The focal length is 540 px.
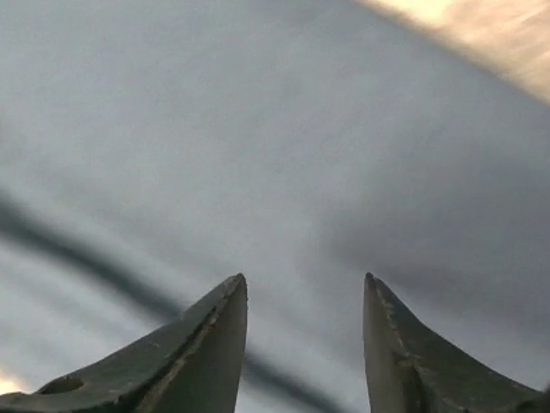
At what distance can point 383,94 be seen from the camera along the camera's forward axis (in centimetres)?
14.3

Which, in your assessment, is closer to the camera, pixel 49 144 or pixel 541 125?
pixel 541 125

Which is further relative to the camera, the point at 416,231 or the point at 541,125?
the point at 416,231

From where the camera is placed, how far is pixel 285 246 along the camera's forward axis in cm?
18.0

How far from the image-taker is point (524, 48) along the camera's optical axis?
0.401 feet

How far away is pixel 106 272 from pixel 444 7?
0.554 ft

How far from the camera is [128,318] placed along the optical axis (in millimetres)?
236

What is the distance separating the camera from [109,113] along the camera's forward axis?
18.9cm

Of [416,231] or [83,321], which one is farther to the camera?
[83,321]

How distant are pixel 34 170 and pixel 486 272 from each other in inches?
6.89

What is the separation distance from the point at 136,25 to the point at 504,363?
0.511 ft

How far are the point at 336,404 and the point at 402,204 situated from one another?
0.303ft

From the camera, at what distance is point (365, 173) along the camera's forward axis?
155 millimetres

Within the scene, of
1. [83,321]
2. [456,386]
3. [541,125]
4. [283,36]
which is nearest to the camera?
[456,386]

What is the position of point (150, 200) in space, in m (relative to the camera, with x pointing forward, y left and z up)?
(0.199, 0.045, 0.002)

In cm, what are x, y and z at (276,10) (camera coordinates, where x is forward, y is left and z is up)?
(14.7, -0.1, 5.3)

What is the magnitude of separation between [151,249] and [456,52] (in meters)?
0.134

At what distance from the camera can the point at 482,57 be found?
0.128 metres

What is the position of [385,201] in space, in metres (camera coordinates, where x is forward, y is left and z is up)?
(0.156, -0.033, 0.001)

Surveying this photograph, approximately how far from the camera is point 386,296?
0.407 ft

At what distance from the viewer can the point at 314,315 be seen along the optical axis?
0.188 meters

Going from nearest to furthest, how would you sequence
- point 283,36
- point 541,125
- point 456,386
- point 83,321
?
point 456,386 < point 541,125 < point 283,36 < point 83,321

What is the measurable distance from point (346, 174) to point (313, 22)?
0.144 feet
